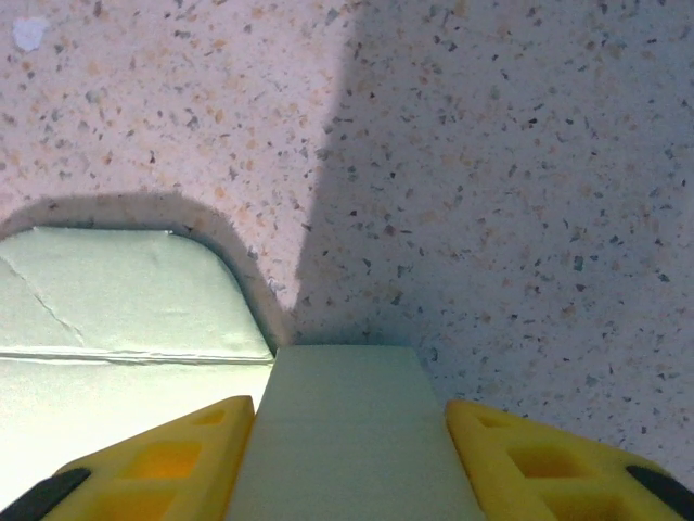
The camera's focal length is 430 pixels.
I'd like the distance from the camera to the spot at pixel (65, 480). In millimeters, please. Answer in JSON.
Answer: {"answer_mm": 58}
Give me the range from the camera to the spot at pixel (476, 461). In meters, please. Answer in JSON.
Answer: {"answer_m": 0.068}
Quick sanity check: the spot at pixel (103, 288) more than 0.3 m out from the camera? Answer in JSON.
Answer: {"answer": false}
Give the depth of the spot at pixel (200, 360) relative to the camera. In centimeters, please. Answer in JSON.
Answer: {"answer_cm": 13.1}
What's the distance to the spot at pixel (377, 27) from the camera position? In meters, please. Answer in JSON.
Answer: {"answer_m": 0.113}
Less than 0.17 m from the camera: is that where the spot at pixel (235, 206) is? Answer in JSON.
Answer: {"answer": true}
